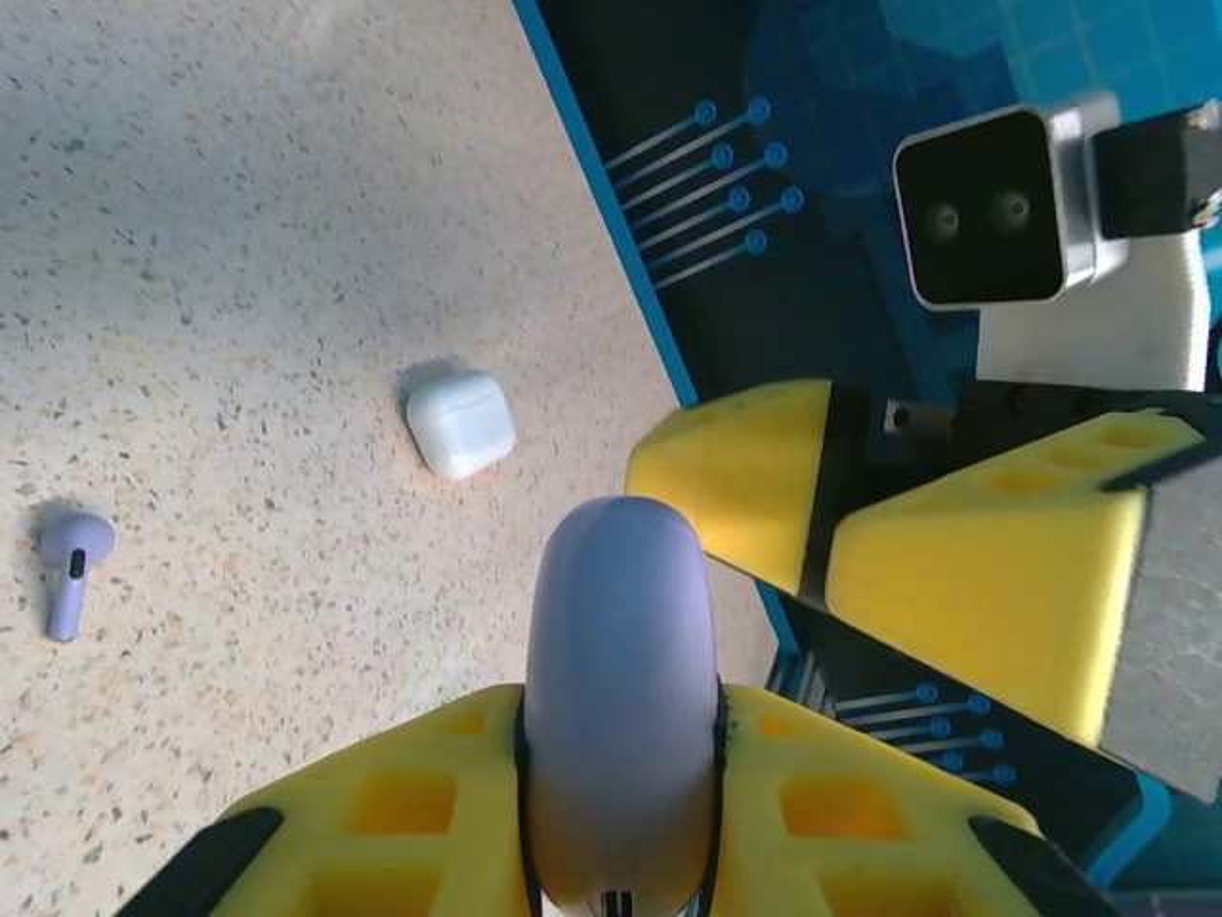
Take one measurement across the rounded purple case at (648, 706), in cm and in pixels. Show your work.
Actual size ≈ 2.0 cm
Opposite edges: (522, 706), (722, 706)
Apparent size = 722 − 522 = 200 px
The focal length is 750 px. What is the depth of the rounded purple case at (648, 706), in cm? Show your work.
Distance = focal length × actual size / apparent size = 750 × 2.0 / 200 = 7.5 cm
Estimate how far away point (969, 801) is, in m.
0.064
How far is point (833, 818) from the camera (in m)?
0.069
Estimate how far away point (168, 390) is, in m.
0.236
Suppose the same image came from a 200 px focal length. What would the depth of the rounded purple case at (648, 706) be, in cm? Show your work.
Distance = focal length × actual size / apparent size = 200 × 2.0 / 200 = 2.0 cm
